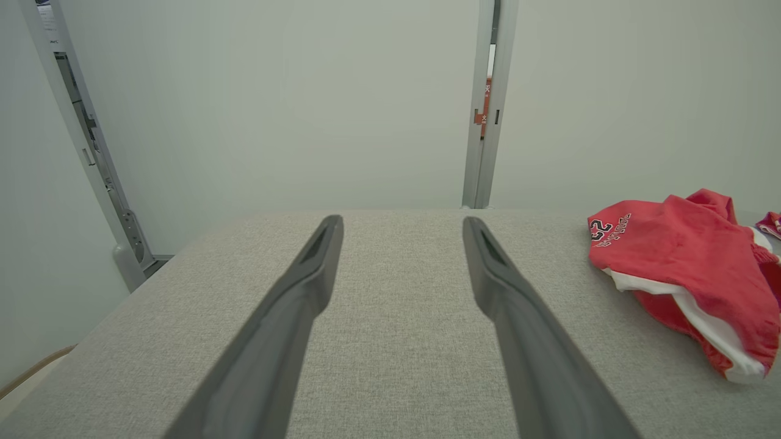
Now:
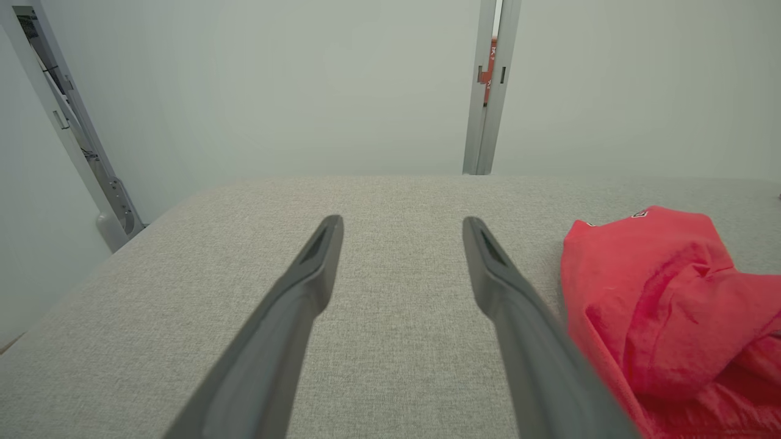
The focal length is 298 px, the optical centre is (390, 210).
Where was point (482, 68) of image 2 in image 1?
[478, 111]
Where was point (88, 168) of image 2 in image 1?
[109, 201]
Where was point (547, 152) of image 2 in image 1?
[540, 185]
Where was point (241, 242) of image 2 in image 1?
[266, 273]
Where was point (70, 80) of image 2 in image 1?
[94, 118]
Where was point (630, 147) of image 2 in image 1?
[618, 180]
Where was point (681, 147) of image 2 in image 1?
[665, 179]
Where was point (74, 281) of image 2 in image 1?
[88, 311]
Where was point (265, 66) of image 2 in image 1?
[279, 109]
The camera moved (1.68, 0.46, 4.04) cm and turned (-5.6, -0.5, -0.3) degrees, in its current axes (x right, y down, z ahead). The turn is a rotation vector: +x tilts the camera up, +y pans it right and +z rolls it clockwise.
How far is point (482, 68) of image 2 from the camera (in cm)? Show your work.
In image 1: (478, 111)
Lens distortion: small
Without the rotation = (478, 111) rotated by (5.6, 0.5, 0.3) degrees = (485, 78)
Disparity in y = 78 - 68 = 10 px
Pixels from centre = 78 - 210 = -132 px
Depth = (focal length × move down - pixels from centre × move ahead) / disparity = (298 × 0.46 - (-132) × 4.04) / 10 = (137.08 - (-533.28)) / 10 = 670.36 / 10 = 67.0 cm
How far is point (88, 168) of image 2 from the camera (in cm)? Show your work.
In image 1: (109, 201)
Lens distortion: too large to triangulate
Depth by eye ≈ 59.8 cm
